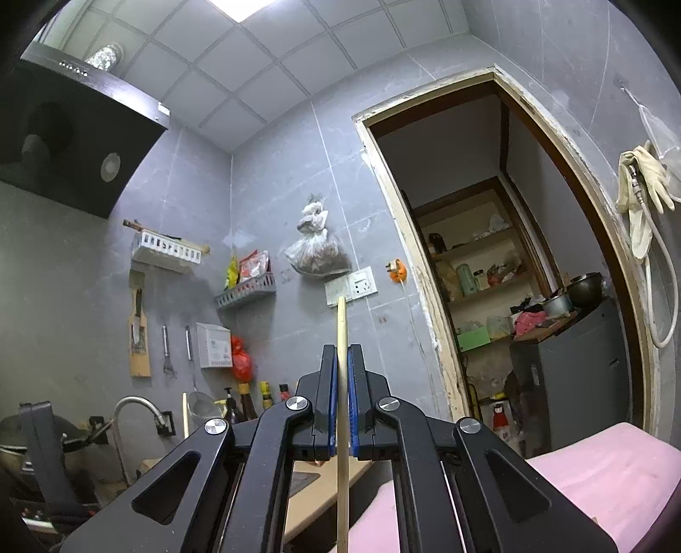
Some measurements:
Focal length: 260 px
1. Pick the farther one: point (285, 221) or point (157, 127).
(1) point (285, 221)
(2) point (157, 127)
(1) point (285, 221)
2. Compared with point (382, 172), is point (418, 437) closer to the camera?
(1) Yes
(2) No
(1) Yes
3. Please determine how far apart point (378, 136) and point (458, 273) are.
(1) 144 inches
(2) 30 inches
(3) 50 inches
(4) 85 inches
(3) 50 inches
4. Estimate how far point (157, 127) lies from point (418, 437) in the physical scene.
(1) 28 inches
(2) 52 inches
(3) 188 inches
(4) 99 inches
(1) 28 inches
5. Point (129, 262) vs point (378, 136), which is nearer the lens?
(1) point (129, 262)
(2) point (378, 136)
(1) point (129, 262)
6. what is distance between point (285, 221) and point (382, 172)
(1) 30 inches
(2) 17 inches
(2) 17 inches
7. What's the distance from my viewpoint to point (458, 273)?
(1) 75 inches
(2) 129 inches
(1) 75 inches
